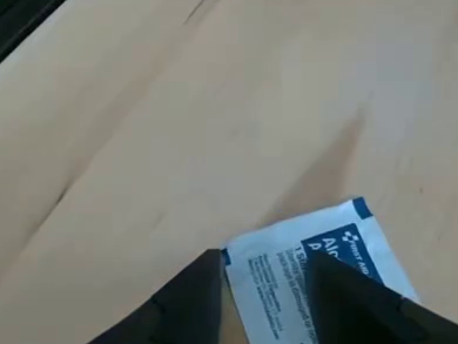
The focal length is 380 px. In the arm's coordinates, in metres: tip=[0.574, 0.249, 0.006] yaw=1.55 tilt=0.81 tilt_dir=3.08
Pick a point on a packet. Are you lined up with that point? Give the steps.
Packet: at (249, 280)
Where the gripper would land if it went straight down: (269, 262)
Offset right in the picture ≈ -0.006 m
Offset up in the picture ≈ -0.006 m
Picture right, in the arm's axes = (cos(yaw), sin(yaw)) = (cos(1.55), sin(1.55)) = (0.021, 1.000)
Picture up, in the arm's axes = (-sin(yaw), cos(yaw)) = (-1.000, 0.021)
Move = offset right × picture right + offset up × picture up = -0.006 × (0.021, 1.000) + (-0.006) × (-1.000, 0.021) = (0.006, -0.006) m
Target = tip + move = (0.574, 0.249) + (0.006, -0.006) = (0.580, 0.243) m
Length of the move = √(0.006² + (-0.006)²) = 0.008 m
Lined up (within 0.02 m)? 0.008 < 0.02, so yes
